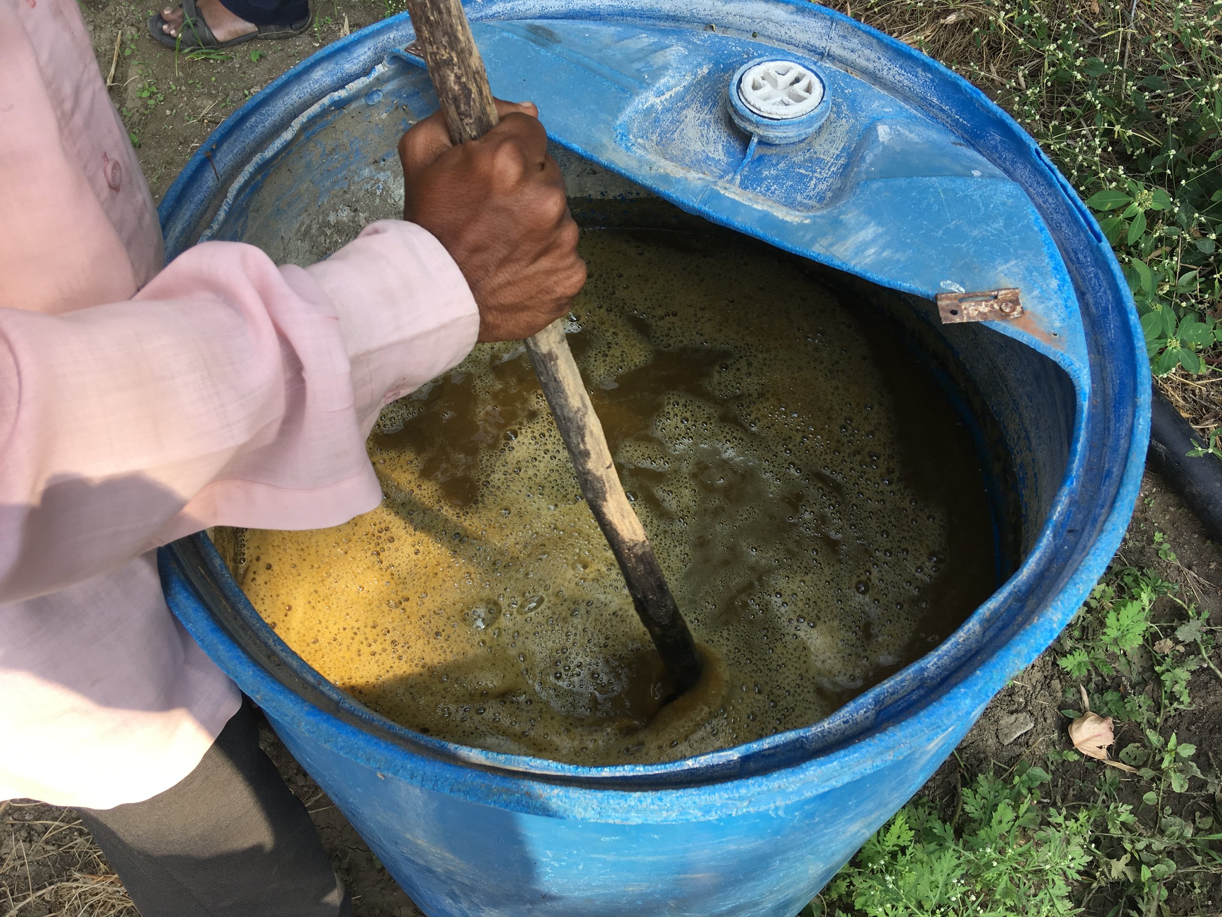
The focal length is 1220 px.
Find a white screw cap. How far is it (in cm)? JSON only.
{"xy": [780, 89], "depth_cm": 82.8}
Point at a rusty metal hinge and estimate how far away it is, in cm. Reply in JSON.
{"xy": [979, 306], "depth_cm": 73.4}
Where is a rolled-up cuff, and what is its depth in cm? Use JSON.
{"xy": [397, 311], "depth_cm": 62.2}
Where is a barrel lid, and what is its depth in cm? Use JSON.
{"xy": [818, 184], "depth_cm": 81.9}
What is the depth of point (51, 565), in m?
0.556
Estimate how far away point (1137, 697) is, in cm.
109.1
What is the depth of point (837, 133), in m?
0.841
